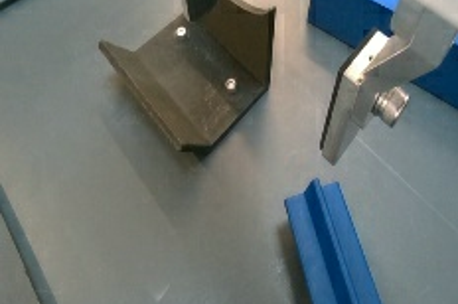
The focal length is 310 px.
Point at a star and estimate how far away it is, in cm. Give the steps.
Pixel: (346, 277)
Opposite edges: (311, 294), (369, 274)
Apparent span = √((369 - 311)² + (294 - 274)²) = 61 px
Real span ≈ 4.0 cm
Depth = focal length × real span / apparent span = 310 × 4.0 / 61 = 20.3 cm
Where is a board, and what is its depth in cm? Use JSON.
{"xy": [370, 2], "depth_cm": 28.9}
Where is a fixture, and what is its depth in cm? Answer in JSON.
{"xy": [202, 72], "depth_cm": 30.3}
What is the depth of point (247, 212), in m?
0.248
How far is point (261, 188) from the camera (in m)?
0.258
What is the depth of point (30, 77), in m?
0.307
